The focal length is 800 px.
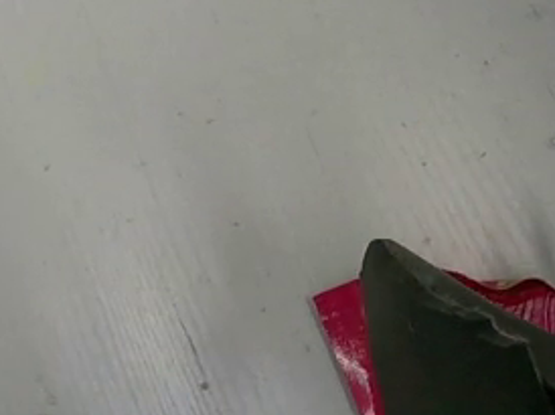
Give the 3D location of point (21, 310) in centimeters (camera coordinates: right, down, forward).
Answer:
(-8.7, 3.5, 26.3)

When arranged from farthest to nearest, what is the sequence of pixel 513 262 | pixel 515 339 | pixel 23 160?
pixel 23 160, pixel 513 262, pixel 515 339

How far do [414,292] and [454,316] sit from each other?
0.01 m

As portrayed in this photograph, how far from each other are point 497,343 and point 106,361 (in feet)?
0.60

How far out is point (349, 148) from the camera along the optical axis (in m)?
0.25

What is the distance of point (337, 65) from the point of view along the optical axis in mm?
256

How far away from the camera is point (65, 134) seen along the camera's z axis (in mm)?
265

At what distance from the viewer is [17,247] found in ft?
0.87

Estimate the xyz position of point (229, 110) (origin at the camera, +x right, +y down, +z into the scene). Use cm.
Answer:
(-1.6, -3.2, 25.9)

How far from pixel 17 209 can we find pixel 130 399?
7.5cm

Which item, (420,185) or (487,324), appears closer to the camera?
(487,324)

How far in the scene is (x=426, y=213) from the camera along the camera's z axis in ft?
0.82

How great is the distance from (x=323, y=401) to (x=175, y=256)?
2.56 inches

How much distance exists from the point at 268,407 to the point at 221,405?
0.01 meters

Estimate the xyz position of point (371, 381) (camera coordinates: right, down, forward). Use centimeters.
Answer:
(2.8, 5.2, 24.5)

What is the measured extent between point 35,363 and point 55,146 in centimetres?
7.3

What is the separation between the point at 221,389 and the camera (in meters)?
0.25

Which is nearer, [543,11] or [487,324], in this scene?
[487,324]

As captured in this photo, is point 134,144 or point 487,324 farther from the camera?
point 134,144

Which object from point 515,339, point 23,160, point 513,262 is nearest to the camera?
point 515,339

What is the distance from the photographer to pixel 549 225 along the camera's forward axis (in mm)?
246

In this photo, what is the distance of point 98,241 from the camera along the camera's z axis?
0.26 metres

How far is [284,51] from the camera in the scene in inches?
10.18
